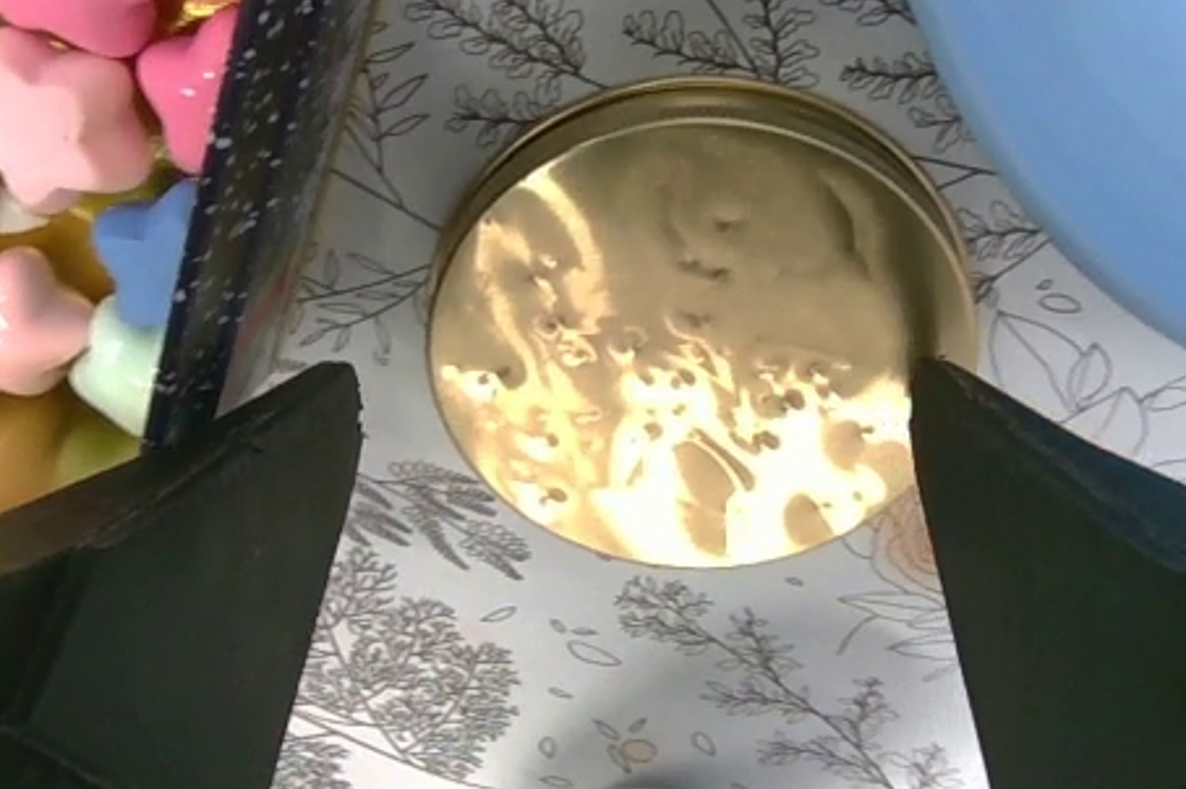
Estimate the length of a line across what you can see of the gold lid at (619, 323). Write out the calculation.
Actual span ≈ 7.9 cm
Edges: (427, 323), (973, 323)
Apparent span = 973 − 427 = 546 px
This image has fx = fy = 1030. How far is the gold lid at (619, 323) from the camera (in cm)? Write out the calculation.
Distance from the camera = focal length × actual span / apparent span = 1030 × 7.9 / 546 = 14.9 cm
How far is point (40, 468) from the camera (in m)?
0.147
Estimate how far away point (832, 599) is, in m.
0.194
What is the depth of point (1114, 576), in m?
0.086
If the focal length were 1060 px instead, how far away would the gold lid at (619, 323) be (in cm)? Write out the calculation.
Distance from the camera = focal length × actual span / apparent span = 1060 × 7.9 / 546 = 15.3 cm
